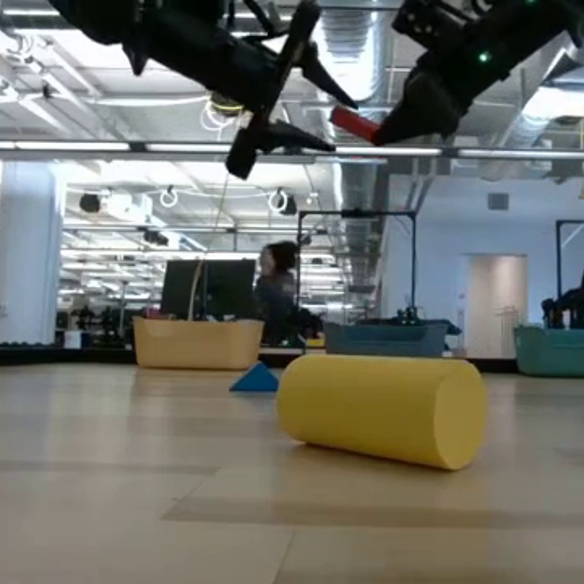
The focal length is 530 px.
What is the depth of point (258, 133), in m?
0.544
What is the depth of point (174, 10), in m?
0.485
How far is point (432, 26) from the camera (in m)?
0.461
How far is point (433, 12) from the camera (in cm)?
45.5
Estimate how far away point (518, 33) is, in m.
0.462
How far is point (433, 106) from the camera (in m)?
0.445
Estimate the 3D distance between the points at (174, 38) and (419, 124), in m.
0.240
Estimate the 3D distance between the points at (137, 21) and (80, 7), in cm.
5.2
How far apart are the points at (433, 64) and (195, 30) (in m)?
0.222
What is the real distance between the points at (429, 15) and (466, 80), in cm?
6.7
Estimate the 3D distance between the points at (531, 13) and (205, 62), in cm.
29.6
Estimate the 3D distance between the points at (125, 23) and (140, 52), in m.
0.034
